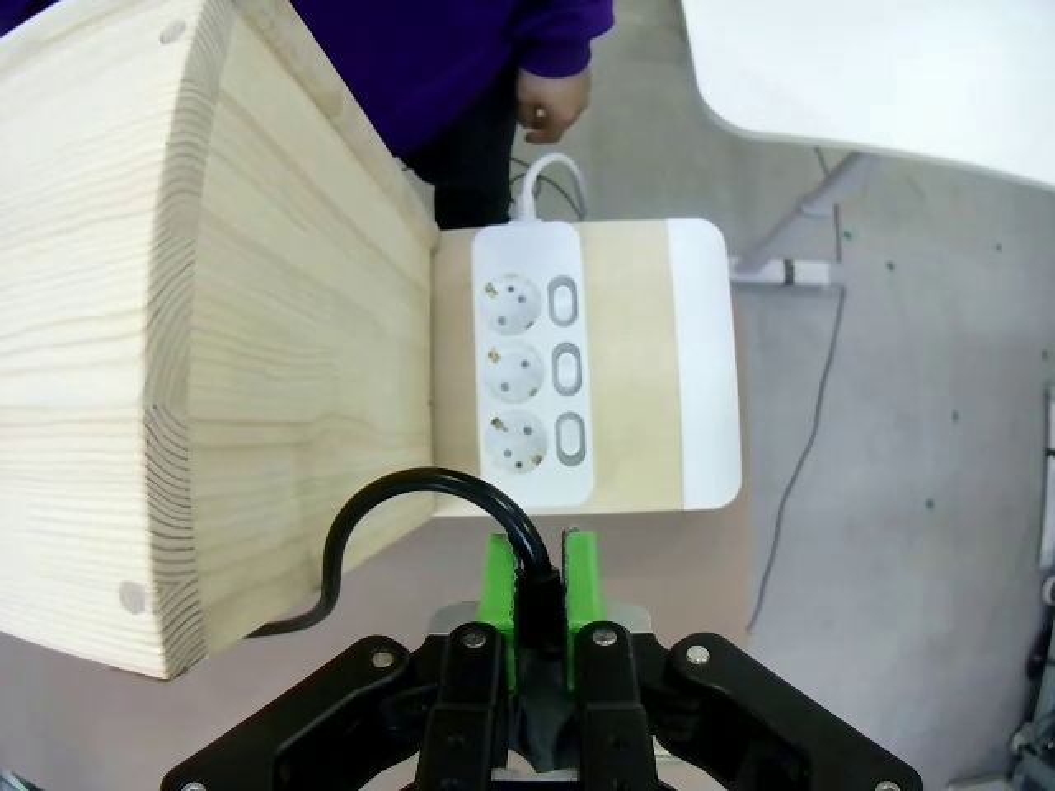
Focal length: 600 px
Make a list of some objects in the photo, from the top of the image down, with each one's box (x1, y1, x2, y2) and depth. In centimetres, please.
- white table: [682, 0, 1055, 277]; 44.3 cm
- wooden box: [0, 0, 686, 677]; 14.7 cm
- white power strip: [473, 222, 595, 508]; 35.7 cm

